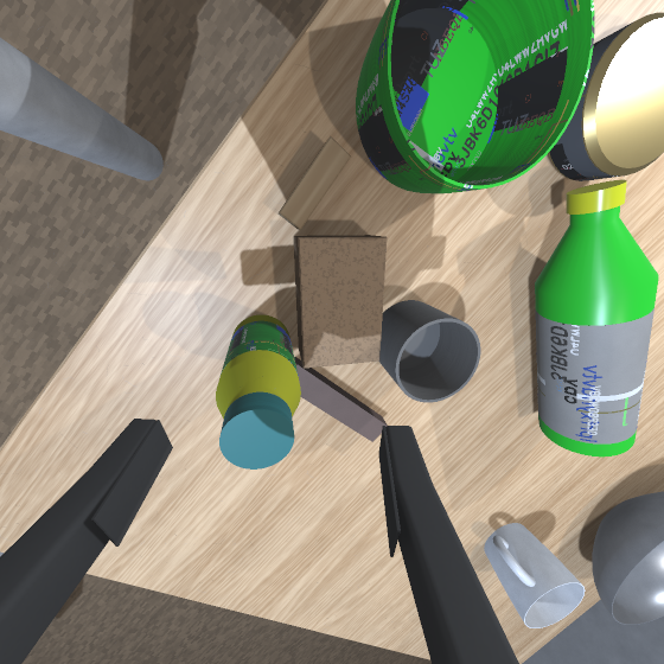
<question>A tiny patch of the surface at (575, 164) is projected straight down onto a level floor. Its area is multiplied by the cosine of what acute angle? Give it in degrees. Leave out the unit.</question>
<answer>90</answer>
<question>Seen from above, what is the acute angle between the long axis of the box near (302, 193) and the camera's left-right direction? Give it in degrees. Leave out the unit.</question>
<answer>52</answer>
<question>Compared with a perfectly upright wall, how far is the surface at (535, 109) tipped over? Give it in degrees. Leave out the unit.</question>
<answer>2</answer>
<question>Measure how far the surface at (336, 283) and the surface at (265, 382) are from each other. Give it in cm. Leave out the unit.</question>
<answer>8</answer>
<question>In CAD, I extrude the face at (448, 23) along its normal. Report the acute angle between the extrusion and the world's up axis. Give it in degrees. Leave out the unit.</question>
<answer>0</answer>
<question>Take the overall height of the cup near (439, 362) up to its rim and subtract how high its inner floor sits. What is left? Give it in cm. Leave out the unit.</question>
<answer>5</answer>
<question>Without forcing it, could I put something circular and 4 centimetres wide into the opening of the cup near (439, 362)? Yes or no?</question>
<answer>Yes.</answer>
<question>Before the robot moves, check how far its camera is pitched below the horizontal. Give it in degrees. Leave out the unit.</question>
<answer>67</answer>
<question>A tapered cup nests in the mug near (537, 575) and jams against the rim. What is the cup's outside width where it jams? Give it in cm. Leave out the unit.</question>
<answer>7</answer>
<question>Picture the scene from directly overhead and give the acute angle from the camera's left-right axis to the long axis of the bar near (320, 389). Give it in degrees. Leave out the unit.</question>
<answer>42</answer>
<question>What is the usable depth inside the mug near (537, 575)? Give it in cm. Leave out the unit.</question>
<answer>7</answer>
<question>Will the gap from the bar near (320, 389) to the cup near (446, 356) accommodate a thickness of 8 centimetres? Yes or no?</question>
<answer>No.</answer>
